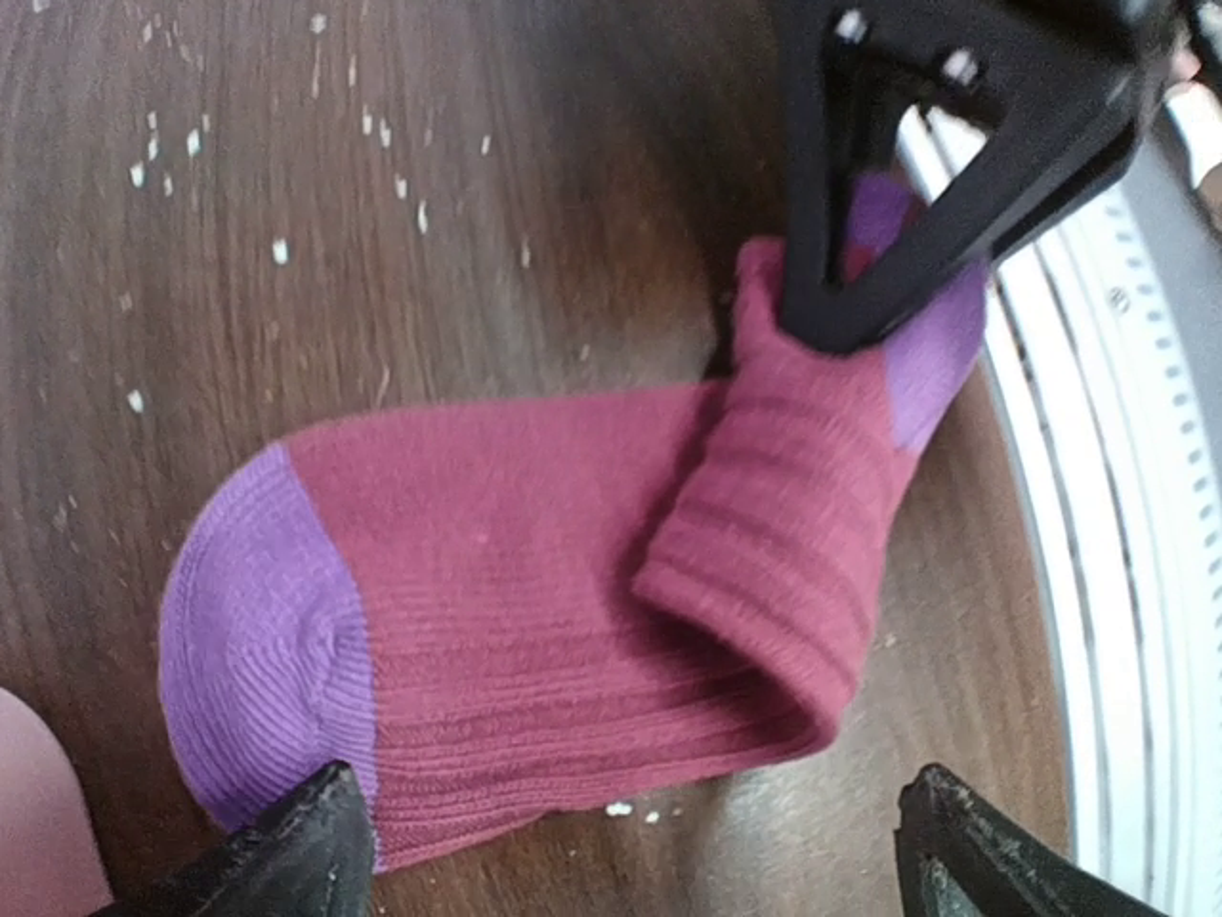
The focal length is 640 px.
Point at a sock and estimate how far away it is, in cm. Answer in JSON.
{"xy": [527, 610], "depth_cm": 10.8}
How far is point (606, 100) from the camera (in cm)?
13.8
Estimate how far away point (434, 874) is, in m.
0.101
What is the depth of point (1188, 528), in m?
0.173
